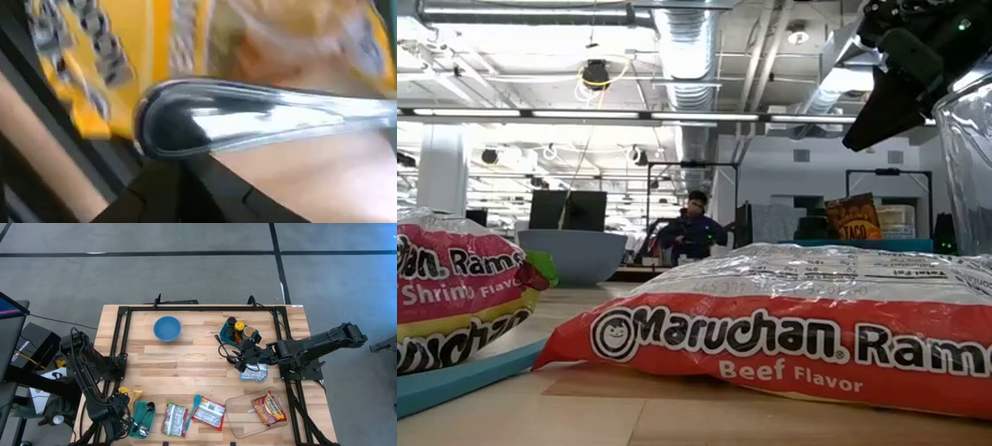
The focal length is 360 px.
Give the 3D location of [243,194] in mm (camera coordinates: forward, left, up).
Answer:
(74, -9, -16)

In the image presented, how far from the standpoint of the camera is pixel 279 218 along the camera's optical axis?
0.215 ft

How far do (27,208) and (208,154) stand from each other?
0.415 ft

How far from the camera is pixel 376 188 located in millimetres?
173

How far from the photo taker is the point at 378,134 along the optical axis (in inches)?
6.27

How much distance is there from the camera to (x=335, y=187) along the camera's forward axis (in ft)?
0.57

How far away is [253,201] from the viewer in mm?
71

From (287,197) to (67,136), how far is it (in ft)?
0.34

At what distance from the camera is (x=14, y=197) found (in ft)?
0.56

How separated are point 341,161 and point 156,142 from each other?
10.1 cm

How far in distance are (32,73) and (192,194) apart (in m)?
0.09

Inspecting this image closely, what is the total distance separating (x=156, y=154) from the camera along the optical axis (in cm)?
9.1

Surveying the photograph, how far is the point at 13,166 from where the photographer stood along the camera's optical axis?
6.57 inches

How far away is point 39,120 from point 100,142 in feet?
0.10

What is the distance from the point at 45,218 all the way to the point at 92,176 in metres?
0.04

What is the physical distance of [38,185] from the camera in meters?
0.17

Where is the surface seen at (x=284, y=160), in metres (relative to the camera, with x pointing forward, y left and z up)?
(0.166, -0.037, -0.021)

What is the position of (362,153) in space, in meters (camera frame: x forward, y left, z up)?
(0.163, -0.068, -0.017)
